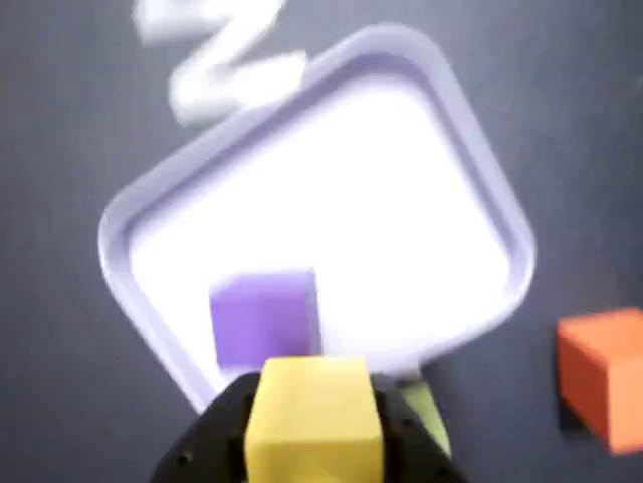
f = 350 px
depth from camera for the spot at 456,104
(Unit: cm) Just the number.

11.0

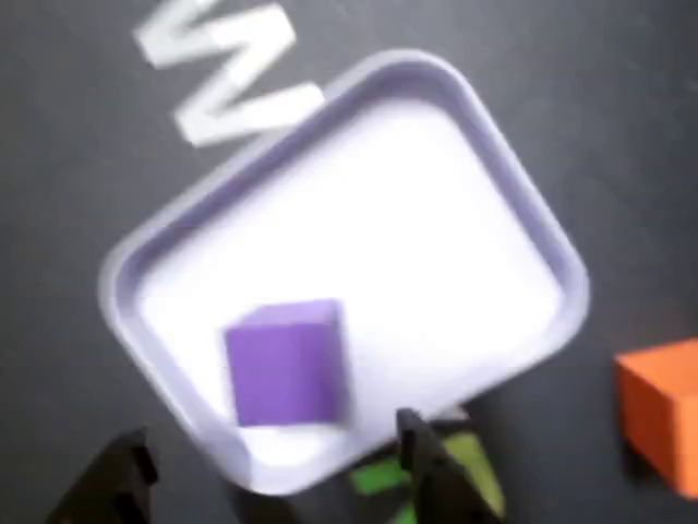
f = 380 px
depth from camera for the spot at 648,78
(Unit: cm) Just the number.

9.6

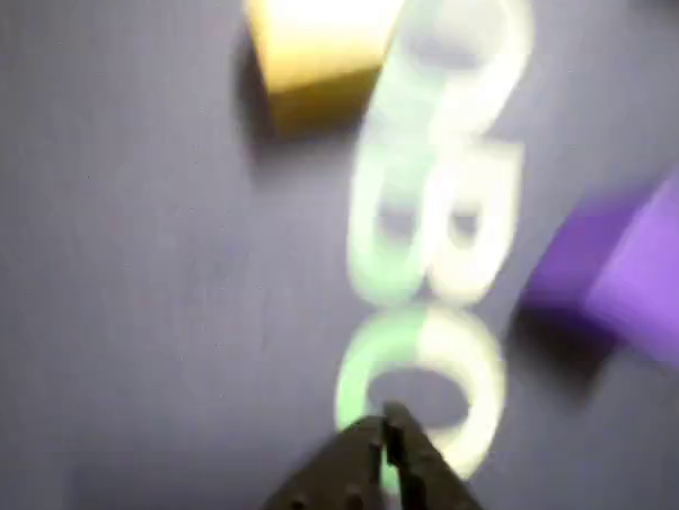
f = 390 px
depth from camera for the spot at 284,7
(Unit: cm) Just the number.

7.0

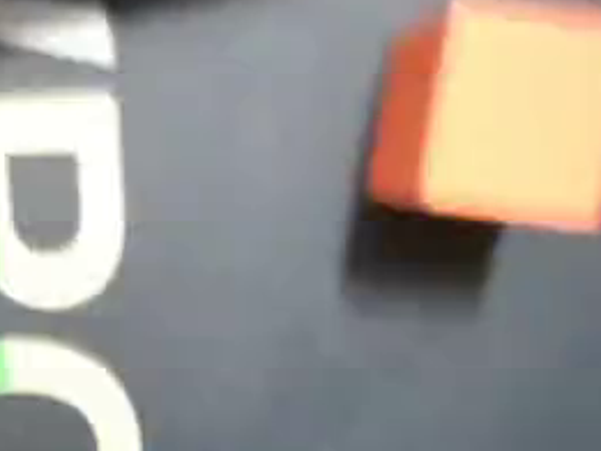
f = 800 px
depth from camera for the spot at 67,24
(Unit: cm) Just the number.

11.4

